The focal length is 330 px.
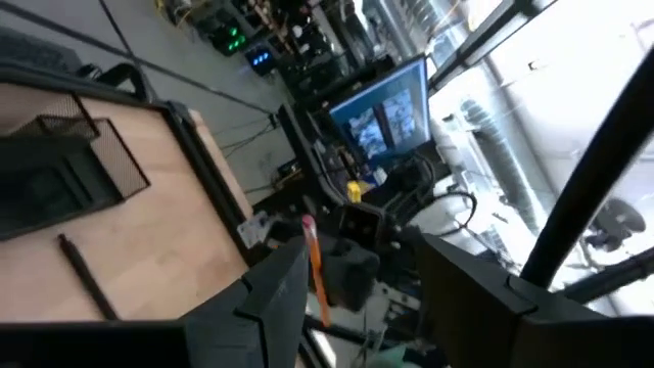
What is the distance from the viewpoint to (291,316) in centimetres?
8.1

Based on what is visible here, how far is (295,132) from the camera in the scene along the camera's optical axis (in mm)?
1289

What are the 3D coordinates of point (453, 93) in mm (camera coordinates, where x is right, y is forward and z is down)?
(1682, 4485, -1278)

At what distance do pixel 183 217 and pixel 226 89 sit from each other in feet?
12.495

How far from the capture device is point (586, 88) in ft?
9.320

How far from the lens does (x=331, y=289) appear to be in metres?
0.289

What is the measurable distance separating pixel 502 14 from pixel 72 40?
8.556 ft

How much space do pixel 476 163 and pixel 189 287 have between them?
4599mm

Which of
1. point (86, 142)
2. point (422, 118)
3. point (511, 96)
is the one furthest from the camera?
point (511, 96)

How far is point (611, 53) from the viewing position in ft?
8.071

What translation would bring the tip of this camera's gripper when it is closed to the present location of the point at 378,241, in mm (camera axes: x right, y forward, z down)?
(44, 255, 41)

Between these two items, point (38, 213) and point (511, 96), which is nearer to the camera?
point (38, 213)

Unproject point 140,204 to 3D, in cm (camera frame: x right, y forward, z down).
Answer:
(-27.4, 47.7, 2.5)

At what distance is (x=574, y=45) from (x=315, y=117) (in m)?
2.664

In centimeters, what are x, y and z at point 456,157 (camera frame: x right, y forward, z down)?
(179.1, 466.6, -41.8)

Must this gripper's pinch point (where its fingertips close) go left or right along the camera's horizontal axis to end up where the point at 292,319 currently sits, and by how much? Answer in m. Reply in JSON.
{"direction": "left", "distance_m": 0.019}

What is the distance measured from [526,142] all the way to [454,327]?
462.0 cm

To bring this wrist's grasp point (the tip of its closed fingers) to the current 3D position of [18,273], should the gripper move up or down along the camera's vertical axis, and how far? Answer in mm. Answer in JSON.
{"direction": "down", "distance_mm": 57}

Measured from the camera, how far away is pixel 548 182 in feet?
12.968

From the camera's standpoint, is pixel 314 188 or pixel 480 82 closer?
pixel 314 188

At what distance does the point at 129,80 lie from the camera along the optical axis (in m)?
0.588

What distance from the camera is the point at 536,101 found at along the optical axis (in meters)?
3.541

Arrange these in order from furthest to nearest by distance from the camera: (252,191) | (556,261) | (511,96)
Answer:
(511,96) → (252,191) → (556,261)

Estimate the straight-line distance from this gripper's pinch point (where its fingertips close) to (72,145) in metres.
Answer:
0.346

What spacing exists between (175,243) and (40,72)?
0.910 ft

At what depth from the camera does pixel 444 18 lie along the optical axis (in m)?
4.124

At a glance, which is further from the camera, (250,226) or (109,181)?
(250,226)
